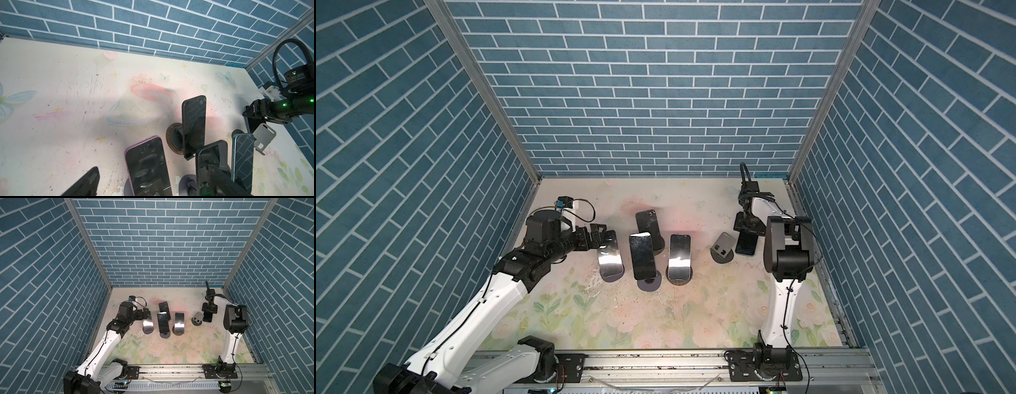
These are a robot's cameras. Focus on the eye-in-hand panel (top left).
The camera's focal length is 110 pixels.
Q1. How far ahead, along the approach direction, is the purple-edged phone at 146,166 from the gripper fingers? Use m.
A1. 0.066

